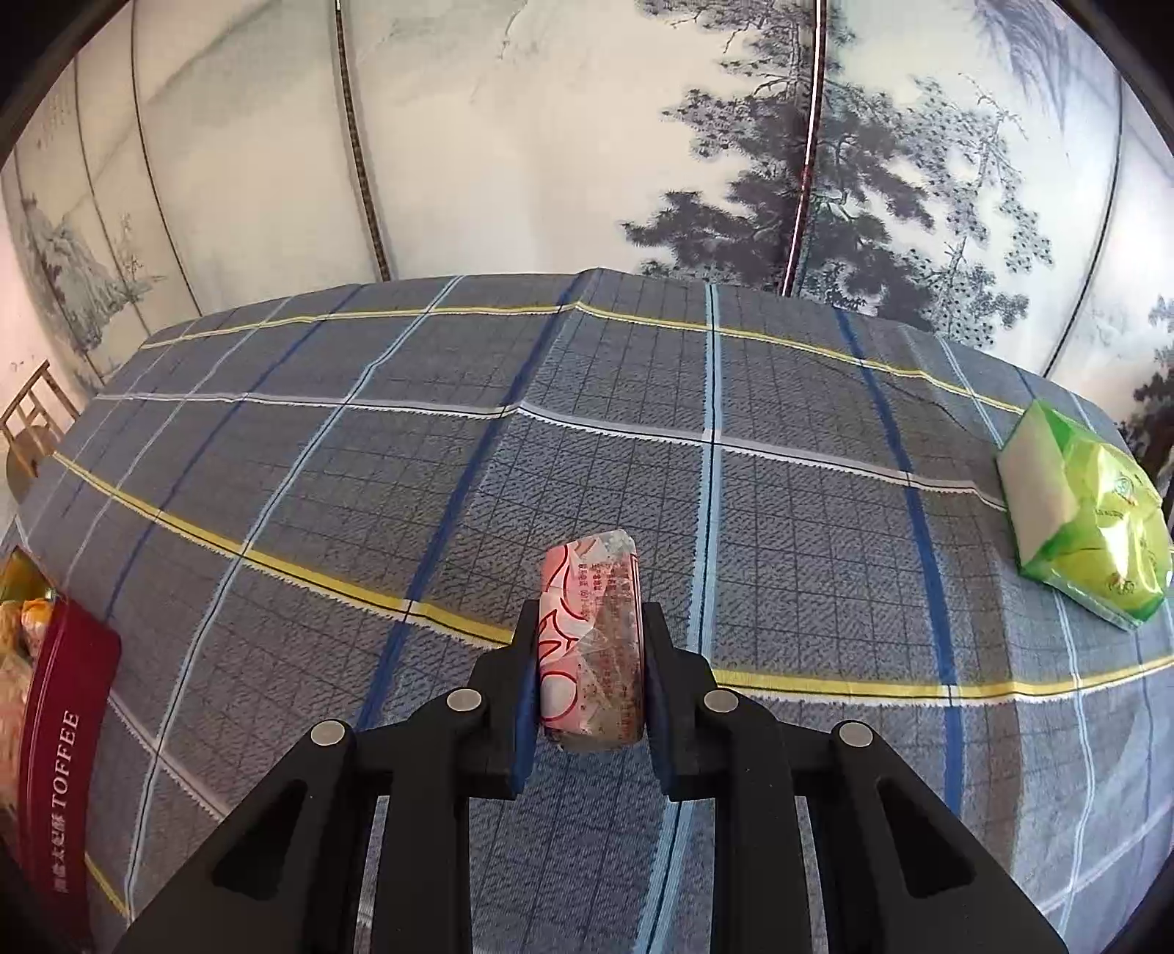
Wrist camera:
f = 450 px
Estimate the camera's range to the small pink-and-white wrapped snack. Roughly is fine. About 0.10 meters.
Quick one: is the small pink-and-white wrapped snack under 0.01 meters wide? No.
